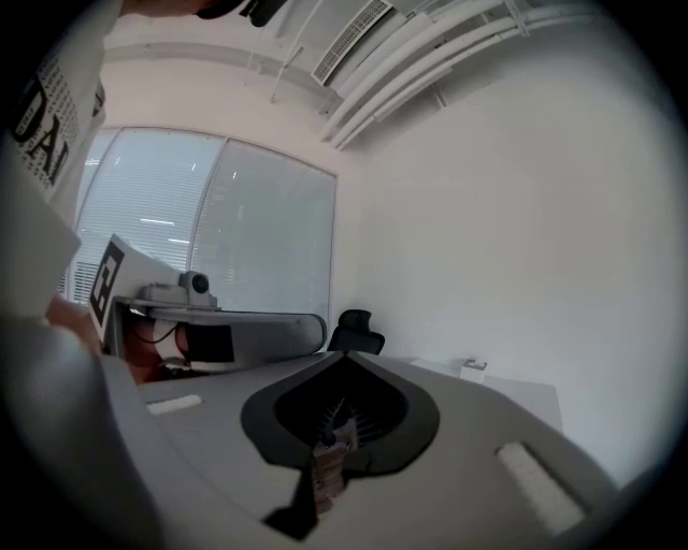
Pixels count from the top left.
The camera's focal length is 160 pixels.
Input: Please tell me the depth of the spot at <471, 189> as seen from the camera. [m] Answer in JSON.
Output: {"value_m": 0.83}
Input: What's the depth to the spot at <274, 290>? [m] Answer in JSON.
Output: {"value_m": 1.25}
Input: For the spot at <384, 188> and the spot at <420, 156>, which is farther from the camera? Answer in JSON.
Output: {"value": "spot at <384, 188>"}
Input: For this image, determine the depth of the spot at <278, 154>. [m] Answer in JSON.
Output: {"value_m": 1.27}
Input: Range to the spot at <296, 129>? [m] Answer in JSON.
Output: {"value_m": 1.36}
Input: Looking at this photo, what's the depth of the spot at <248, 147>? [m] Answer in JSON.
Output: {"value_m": 1.12}
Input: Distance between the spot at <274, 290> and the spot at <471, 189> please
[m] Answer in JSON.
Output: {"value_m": 1.60}
